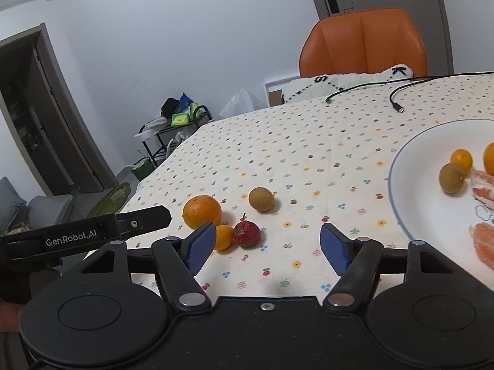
Q1. Compared with panning left, does panning the camera right carry more or less chance of the dull olive-green round fruit at pixel (451, 176) blocking the middle of the view?
A1. more

Q2. Which of the dull olive-green round fruit at pixel (451, 176) or the red fruit at pixel (246, 235) could be slid left, as the camera sees it, without getting any closer to the other?
A2. the red fruit

Q3. With y measured upward from the image's bottom edge, is the y of the dull olive-green round fruit at pixel (451, 176) less than the y of the red fruit at pixel (246, 235)?
A3. no

